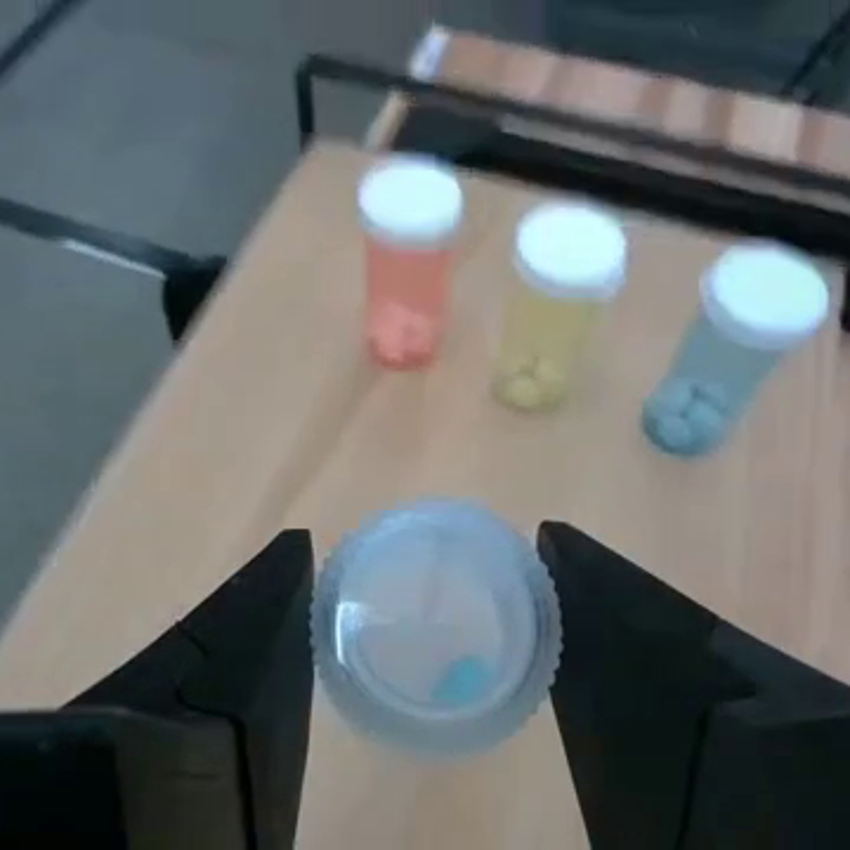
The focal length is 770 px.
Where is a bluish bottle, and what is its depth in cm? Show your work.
Location: (433, 631)
Endpoints: (436, 501), (436, 752)
Size in pixels = 752 - 501 = 251 px
Actual size ~ 3.0 cm
Depth = focal length * actual size / size in pixels = 770 * 3.0 / 251 = 9.2 cm
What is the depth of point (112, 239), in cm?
144.9
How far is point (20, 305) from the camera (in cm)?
137.6
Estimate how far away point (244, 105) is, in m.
1.638
